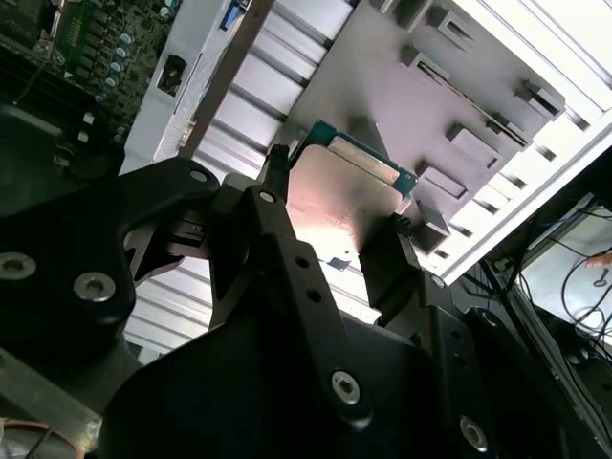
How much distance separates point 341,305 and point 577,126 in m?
0.339

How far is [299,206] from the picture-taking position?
0.142 m

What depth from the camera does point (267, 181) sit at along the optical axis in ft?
0.406

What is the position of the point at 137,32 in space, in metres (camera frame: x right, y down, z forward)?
(-0.138, -0.161, 0.310)

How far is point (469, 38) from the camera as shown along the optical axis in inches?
12.28

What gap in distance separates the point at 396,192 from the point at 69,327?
111mm

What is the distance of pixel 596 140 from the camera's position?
38.9 cm

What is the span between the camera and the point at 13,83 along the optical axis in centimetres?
33.1

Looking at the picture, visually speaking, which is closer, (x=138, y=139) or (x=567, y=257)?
(x=138, y=139)

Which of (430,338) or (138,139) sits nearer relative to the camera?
(430,338)

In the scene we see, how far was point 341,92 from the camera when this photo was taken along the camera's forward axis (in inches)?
13.95

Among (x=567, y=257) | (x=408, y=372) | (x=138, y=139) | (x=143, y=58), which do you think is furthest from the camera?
(x=567, y=257)

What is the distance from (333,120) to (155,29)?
17.3 centimetres

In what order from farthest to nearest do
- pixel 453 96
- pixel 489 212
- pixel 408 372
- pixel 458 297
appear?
pixel 458 297 → pixel 489 212 → pixel 453 96 → pixel 408 372

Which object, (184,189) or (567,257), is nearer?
(184,189)

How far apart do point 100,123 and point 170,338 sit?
13.49 inches

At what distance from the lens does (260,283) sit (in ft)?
0.280

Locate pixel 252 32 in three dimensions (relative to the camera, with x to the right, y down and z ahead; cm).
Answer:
(-4.3, -16.3, 31.5)

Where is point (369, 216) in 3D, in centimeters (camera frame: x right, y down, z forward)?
(2.5, -0.4, 14.4)

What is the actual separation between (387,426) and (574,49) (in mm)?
406

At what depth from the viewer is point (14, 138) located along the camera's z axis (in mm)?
322

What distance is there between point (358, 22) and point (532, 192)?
0.269 m

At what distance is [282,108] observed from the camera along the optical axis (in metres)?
0.369
